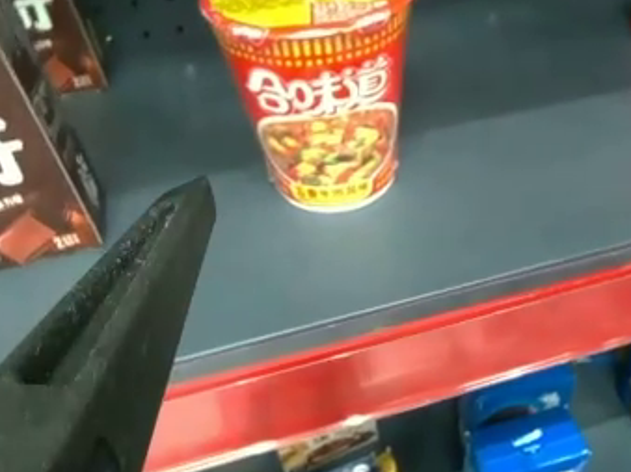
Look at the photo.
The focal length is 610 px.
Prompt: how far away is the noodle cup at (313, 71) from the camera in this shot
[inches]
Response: Roughly 10.0in.

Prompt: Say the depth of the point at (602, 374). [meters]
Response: Maybe 0.672m.

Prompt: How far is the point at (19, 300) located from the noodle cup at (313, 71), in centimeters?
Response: About 17.4cm apart.

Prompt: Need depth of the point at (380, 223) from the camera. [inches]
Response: It's roughly 12.2in from the lens.

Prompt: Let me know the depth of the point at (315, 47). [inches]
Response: 9.6in or so.

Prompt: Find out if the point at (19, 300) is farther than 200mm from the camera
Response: Yes

